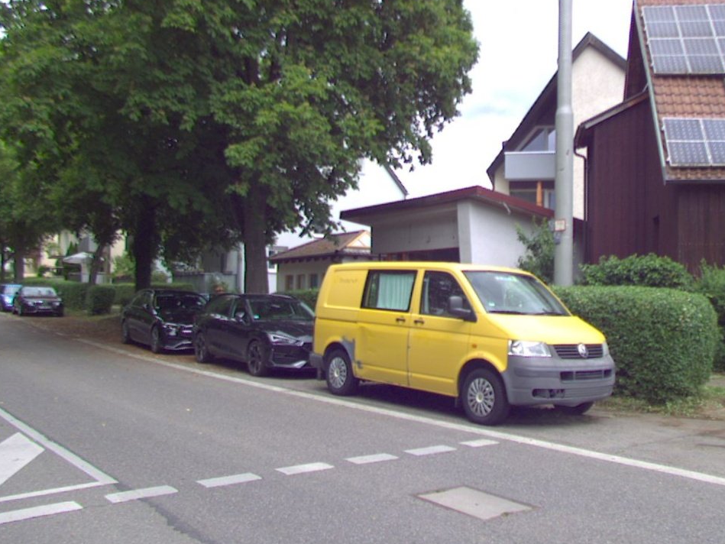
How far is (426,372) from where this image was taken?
31.6ft

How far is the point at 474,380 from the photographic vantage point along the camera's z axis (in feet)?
29.4

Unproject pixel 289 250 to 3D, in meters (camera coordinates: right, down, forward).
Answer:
(-3.44, -0.97, 36.87)

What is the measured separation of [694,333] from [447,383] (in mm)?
3536

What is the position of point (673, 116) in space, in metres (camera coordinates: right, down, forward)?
(6.75, -3.28, 16.08)

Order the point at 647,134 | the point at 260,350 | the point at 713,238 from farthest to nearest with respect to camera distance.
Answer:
1. the point at 647,134
2. the point at 713,238
3. the point at 260,350

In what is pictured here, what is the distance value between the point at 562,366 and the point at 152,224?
24.3 metres

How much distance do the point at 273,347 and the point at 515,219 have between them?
1052 centimetres

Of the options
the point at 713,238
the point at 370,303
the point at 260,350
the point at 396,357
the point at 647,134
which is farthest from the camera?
the point at 647,134

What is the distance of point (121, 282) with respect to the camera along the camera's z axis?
5195cm

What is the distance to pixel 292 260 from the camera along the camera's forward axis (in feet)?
115

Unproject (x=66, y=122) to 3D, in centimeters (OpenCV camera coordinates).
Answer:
(-737, -363, 1990)

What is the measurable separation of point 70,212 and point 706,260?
1911 cm

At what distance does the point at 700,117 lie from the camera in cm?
1595

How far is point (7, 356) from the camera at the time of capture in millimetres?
16837

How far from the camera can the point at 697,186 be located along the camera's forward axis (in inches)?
593

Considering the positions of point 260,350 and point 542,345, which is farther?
point 260,350

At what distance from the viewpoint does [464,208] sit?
20.7 m

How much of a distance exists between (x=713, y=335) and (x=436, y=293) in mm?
3898

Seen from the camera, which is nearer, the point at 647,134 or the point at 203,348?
the point at 203,348

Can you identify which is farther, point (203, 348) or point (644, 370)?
point (203, 348)

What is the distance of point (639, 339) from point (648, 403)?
2.83 ft

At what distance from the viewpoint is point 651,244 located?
61.2ft
